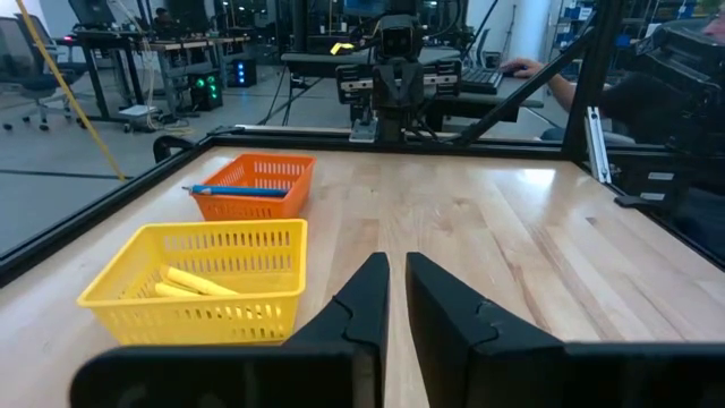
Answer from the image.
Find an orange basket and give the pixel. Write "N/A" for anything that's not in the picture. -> x=252, y=210
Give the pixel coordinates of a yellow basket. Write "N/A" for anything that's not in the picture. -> x=194, y=323
